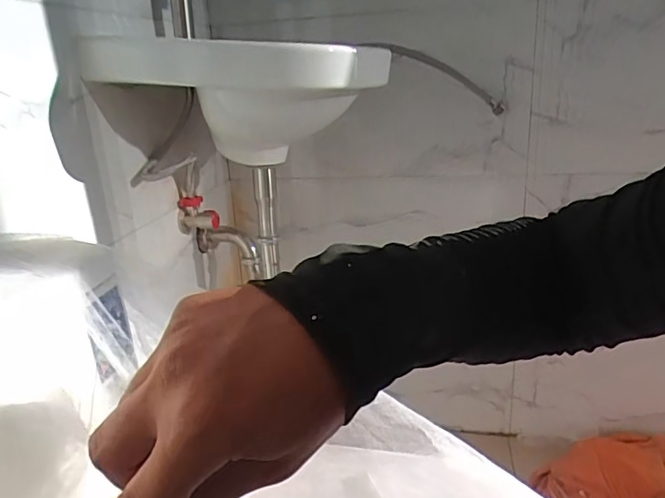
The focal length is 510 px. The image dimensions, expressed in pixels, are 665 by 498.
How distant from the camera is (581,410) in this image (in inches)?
43.78

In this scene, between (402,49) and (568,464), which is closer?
(402,49)

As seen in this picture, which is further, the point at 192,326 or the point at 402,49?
the point at 402,49

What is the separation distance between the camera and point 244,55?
65.5 centimetres

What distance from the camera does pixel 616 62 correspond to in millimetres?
837

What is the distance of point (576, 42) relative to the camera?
2.759 feet

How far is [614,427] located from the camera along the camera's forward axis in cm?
110.0

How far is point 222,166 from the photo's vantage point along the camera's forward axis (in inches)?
39.99

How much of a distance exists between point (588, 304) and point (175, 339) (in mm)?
257

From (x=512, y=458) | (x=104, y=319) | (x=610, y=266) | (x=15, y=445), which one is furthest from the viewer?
(x=512, y=458)

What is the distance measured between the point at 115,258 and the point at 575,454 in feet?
3.143

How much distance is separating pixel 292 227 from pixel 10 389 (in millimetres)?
730

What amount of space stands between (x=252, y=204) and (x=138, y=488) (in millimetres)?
951

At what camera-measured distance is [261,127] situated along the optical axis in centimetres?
71.7

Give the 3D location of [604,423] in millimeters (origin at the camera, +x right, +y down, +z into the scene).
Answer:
(583, 375, 1104)

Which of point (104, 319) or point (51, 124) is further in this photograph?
point (51, 124)

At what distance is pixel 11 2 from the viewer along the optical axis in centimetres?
54.6

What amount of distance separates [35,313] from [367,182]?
673 mm

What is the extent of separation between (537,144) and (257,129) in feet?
1.684

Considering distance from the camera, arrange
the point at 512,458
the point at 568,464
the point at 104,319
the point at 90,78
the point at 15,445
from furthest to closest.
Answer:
the point at 512,458
the point at 568,464
the point at 90,78
the point at 104,319
the point at 15,445

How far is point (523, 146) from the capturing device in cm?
93.6

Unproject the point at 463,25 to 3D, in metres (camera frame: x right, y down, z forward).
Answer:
(0.256, -0.435, 1.002)

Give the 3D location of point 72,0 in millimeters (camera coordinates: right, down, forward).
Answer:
(-358, -343, 708)
